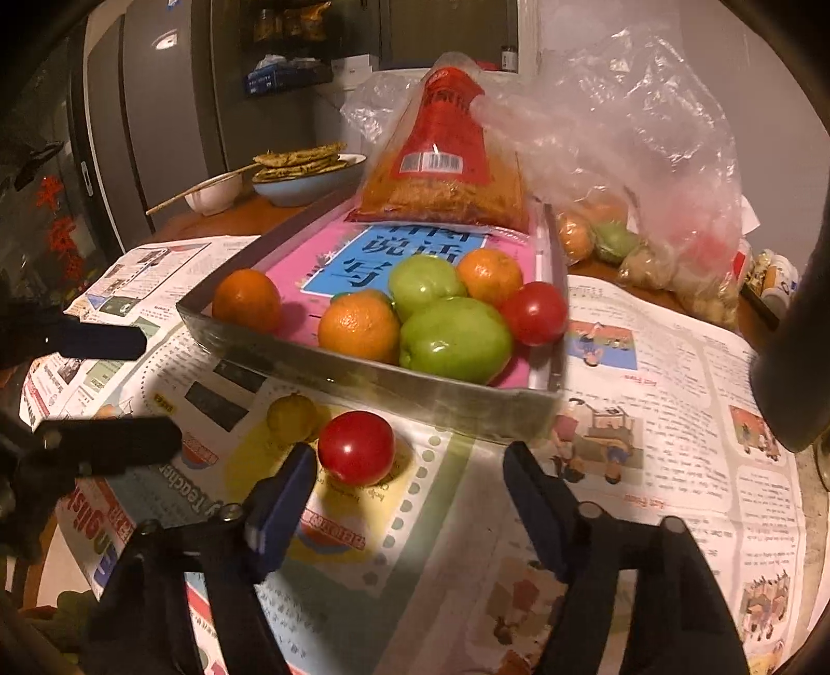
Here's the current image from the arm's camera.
Let's figure out how wide the red tomato seen at 356,446 is.
A) 2cm B) 6cm C) 1cm D) 3cm
D
So which is further, the plastic bag seen at 439,170 or the red tomato seen at 356,446?
A) the plastic bag B) the red tomato
A
For the log: distance between the plastic bag seen at 439,170 and the red tomato seen at 356,446?
A) 6cm B) 54cm C) 26cm D) 12cm
C
